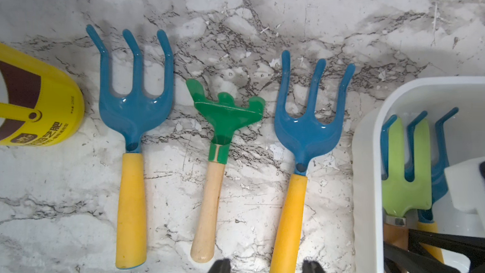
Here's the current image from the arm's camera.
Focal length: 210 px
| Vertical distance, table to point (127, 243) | 2.2 cm. |
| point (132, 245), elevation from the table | 2.1 cm. |
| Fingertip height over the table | 13.1 cm. |
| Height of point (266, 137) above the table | 0.0 cm. |
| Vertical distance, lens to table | 22.7 cm. |
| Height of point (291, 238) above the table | 2.1 cm. |
